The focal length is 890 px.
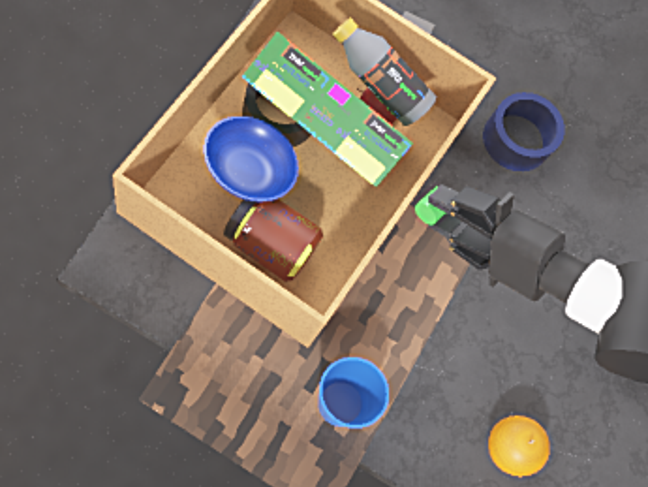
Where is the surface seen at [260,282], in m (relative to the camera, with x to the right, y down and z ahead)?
(-0.074, 0.046, 1.027)

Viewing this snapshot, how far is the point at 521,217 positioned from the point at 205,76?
1.373ft

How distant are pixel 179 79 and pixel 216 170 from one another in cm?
105.0

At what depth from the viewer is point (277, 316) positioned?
3.586 feet

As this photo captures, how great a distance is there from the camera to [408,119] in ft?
3.783

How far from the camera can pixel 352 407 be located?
110.3 centimetres

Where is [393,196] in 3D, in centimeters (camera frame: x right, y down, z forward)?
(9.1, -6.3, 121.0)

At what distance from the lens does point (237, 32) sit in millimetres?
1116

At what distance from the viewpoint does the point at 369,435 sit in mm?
1100

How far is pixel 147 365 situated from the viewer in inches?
72.31

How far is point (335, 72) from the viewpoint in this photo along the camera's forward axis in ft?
4.125

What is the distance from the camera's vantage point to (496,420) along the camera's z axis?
3.729 feet

